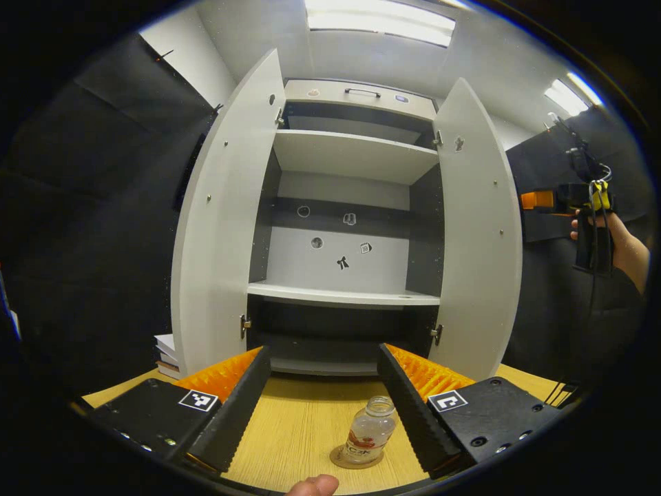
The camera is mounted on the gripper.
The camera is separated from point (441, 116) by 46.5 centimeters.
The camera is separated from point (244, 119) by 27.7 centimeters.
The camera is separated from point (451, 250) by 45.9 centimeters.
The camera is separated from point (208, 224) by 24.0 centimeters.
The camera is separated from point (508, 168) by 26.6 centimeters.
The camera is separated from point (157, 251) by 75.0 centimeters.
